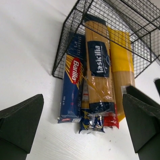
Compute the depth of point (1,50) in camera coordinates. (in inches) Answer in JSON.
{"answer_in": 13.8}
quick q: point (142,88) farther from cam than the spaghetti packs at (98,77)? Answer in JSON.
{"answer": true}
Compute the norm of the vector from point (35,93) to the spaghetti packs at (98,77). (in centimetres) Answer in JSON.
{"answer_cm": 17.5}
